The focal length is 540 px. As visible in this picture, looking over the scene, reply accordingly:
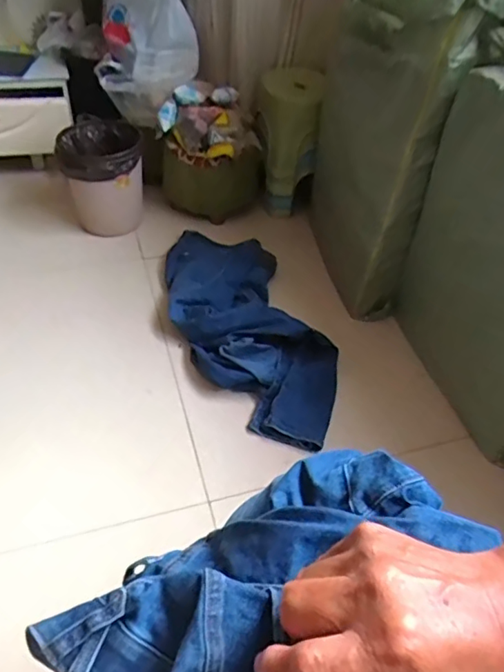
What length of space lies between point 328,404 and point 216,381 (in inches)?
10.34

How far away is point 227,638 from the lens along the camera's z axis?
1.079 ft

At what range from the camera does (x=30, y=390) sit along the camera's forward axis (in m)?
1.28

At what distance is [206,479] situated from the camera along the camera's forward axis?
43.34 inches

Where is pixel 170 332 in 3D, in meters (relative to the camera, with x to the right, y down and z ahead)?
(-0.213, -0.010, 1.406)

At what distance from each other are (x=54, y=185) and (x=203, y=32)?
2.494 ft

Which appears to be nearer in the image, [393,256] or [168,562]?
[168,562]

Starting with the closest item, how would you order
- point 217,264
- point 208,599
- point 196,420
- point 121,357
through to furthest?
point 208,599 < point 196,420 < point 121,357 < point 217,264

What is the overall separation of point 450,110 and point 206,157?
2.562 ft

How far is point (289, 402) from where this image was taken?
3.927 feet

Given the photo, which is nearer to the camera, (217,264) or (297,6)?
(217,264)

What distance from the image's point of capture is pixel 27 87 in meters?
1.84

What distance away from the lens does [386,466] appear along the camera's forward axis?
0.44 m

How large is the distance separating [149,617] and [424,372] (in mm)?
1175

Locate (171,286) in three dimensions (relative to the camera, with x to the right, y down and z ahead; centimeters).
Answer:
(-22.8, -14.0, 151.9)

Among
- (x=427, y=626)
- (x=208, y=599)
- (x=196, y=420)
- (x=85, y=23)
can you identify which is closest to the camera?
(x=427, y=626)

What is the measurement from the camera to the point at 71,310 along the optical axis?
1.54 meters

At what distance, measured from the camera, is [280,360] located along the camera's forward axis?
126.0 cm

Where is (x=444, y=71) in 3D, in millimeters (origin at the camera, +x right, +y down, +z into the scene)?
(390, -537, 1085)

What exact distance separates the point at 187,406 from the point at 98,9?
154.7cm

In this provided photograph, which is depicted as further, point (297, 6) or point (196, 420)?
point (297, 6)

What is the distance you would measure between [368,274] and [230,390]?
1.580ft

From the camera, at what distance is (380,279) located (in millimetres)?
1411
